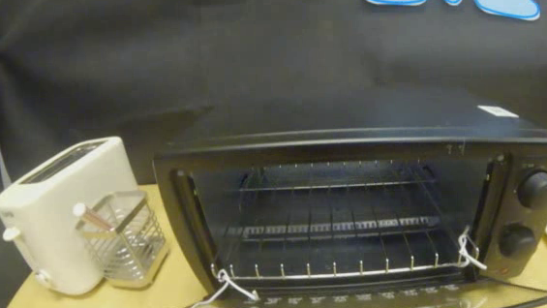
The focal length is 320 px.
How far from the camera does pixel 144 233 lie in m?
0.370

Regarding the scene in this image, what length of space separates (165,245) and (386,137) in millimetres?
352

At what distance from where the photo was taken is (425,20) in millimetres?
434

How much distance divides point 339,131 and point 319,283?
17.4cm

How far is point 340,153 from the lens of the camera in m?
0.201

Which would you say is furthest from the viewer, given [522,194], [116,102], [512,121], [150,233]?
[116,102]

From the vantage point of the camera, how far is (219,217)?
29.3 centimetres

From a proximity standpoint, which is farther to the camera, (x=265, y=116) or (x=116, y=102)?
(x=116, y=102)

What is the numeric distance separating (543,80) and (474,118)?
0.410 metres

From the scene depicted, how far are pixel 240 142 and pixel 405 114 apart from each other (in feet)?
0.475

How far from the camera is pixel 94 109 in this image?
0.594 meters

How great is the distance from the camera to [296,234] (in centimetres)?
34.6

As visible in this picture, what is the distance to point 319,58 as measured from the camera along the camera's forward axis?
0.492 metres

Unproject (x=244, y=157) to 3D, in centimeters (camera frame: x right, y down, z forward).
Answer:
(-2.0, 0.2, 21.5)

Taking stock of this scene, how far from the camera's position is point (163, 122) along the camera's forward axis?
58.2 centimetres

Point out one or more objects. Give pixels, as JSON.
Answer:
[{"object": "rack", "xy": [334, 236]}]

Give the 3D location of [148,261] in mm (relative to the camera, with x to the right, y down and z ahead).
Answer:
(-169, 148, 356)

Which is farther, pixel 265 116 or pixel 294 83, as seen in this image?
pixel 294 83
